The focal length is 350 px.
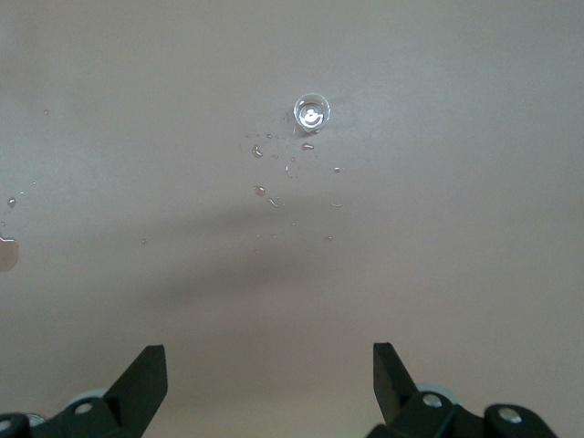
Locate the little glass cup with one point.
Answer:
(310, 112)

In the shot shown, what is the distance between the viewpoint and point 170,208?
0.588 metres

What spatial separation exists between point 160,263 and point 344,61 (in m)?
0.447

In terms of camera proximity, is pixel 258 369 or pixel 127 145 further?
pixel 258 369

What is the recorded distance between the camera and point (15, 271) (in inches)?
24.31

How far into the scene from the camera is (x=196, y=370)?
641mm

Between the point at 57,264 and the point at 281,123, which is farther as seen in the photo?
the point at 57,264

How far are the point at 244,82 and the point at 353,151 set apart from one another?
0.665 feet

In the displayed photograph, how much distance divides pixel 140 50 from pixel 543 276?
0.751 metres

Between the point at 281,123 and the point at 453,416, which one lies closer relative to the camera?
the point at 453,416

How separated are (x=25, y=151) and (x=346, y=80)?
53.7cm

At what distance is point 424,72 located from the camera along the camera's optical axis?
0.537 metres

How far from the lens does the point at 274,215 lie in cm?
58.4

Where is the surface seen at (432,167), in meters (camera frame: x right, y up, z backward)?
(0.220, 0.085, -0.563)

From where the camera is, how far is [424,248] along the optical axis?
58.7 centimetres

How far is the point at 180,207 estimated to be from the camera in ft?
1.926

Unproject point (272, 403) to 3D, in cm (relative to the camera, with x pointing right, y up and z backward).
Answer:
(-4.0, -34.0, -65.1)

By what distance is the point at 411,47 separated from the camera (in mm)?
531
